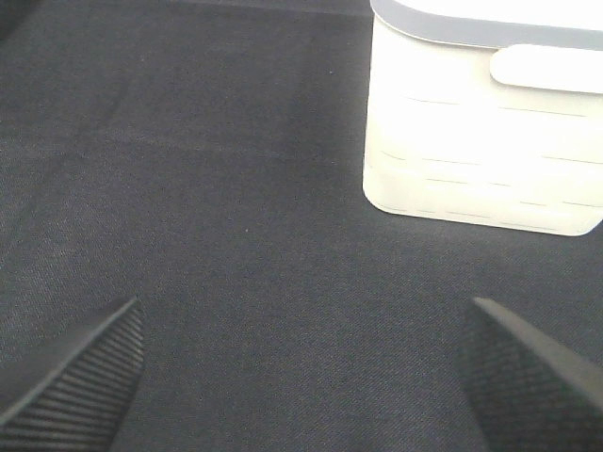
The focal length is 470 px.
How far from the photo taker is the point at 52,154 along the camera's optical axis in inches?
19.37

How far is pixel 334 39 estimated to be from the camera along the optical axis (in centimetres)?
62.8

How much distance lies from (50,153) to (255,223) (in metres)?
0.234

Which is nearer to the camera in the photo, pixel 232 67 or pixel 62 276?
pixel 62 276

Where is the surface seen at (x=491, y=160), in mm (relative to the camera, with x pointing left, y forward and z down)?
(-144, 361, -37)

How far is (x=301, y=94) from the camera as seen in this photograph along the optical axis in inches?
22.00

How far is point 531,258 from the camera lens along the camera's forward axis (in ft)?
1.393

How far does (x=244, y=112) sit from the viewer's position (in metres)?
0.538

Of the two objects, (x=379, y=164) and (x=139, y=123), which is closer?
(x=379, y=164)

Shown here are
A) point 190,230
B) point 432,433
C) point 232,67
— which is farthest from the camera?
point 232,67

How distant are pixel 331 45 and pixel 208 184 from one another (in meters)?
0.273

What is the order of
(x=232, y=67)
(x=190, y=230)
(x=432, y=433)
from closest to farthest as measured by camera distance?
(x=432, y=433), (x=190, y=230), (x=232, y=67)

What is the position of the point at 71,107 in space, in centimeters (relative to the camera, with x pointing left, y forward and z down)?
(26.0, 53.6, -11.5)

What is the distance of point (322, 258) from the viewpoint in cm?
42.3

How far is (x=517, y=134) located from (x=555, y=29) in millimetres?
78

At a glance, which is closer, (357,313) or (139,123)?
(357,313)

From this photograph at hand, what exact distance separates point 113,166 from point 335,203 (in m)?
0.230

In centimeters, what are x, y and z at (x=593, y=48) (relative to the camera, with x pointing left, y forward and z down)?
(-16.7, 27.2, -9.2)

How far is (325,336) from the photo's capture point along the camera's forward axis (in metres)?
0.378

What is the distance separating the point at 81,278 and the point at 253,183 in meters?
0.178

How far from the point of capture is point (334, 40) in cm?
62.6

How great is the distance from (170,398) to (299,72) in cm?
39.8

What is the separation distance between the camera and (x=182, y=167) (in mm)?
484
